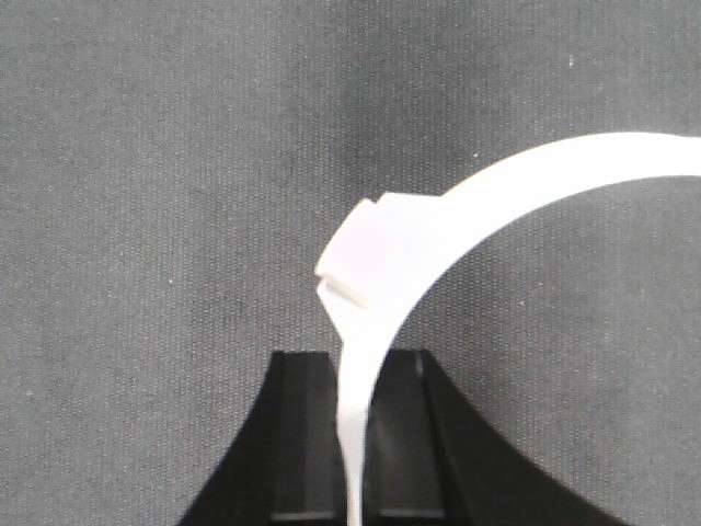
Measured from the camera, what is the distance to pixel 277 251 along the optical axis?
0.238 m

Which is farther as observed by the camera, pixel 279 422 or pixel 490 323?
pixel 490 323

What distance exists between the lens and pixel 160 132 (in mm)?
244

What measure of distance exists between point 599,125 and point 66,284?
0.795 ft

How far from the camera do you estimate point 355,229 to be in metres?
0.103

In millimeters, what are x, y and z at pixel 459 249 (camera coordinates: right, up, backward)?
(19, -1, -95)

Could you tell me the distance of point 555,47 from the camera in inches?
9.10

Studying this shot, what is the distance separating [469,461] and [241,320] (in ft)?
0.571

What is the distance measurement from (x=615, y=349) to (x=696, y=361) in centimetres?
3.2

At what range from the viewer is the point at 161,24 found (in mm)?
244

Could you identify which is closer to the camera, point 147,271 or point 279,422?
point 279,422

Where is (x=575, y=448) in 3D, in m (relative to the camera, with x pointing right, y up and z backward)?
(0.094, -0.085, -0.229)

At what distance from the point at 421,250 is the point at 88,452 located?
0.700 ft

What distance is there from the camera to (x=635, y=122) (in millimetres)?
230

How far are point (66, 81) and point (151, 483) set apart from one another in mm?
183

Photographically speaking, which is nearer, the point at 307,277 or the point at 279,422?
the point at 279,422

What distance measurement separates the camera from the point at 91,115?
0.807ft

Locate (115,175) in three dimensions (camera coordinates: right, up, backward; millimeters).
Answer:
(-105, 31, -245)

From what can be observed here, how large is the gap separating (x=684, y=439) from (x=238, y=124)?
231 millimetres

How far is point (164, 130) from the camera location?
0.244 m

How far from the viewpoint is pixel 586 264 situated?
0.753 ft
